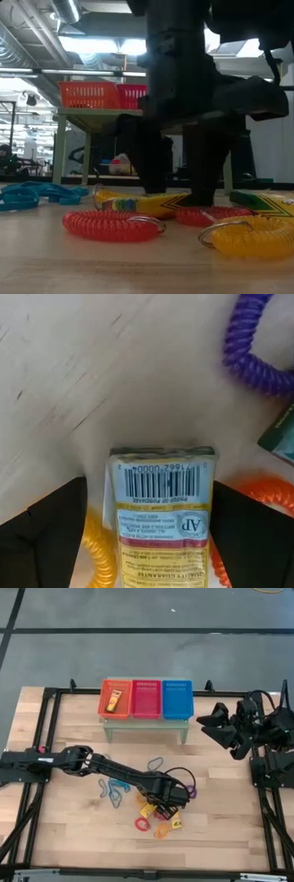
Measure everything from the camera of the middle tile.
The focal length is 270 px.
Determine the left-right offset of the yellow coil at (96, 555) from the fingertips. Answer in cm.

About 1.9 centimeters left, I think.

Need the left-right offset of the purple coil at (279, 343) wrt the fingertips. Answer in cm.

Roughly 3.9 centimeters right.

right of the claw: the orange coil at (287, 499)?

yes

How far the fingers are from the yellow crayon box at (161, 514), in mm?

Estimated at 23 millimeters.

